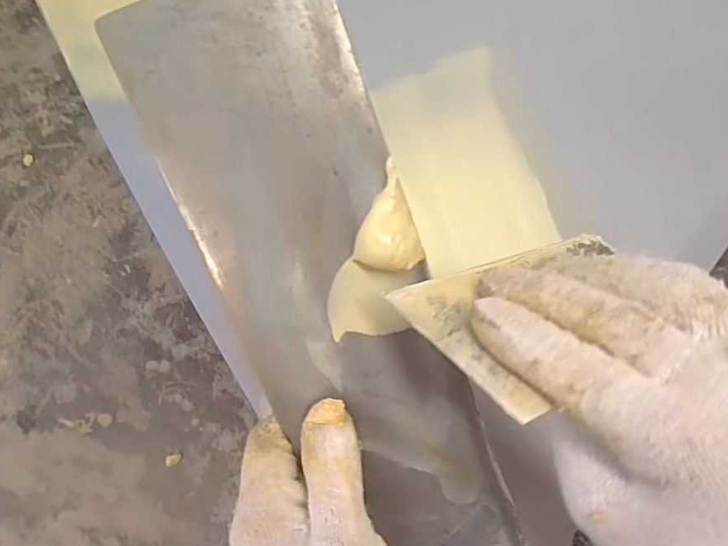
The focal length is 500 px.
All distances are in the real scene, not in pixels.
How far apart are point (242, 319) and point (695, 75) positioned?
517 millimetres

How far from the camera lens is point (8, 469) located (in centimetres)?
124.1

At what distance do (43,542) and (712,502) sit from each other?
1509 millimetres

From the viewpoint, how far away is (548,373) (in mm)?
182

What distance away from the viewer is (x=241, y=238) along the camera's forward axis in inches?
9.02

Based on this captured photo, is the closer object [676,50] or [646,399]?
[646,399]

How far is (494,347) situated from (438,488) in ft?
0.382

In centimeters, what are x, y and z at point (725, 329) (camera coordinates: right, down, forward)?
(13.1, 2.1, 18.7)

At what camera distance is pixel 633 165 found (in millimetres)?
551

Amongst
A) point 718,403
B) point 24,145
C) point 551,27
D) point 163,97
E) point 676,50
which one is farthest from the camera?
point 24,145

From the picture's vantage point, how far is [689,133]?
51.8 centimetres

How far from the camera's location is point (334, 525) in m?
0.217

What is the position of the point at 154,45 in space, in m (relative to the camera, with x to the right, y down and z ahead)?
(-0.088, -0.096, 0.207)

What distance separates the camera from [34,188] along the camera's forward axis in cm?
139.1

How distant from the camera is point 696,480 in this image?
160 millimetres

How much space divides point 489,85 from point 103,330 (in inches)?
49.98

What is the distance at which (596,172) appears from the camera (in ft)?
1.870

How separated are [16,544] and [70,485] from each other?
18.3cm

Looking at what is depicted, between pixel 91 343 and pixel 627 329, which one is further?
pixel 91 343

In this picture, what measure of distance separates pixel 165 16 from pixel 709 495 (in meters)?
0.262

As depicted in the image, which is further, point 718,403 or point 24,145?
point 24,145

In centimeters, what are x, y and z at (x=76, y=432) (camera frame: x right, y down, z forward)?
(-75.4, 41.6, 126.5)

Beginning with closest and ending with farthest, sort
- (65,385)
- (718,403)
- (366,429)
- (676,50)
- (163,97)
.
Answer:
(718,403), (163,97), (366,429), (676,50), (65,385)
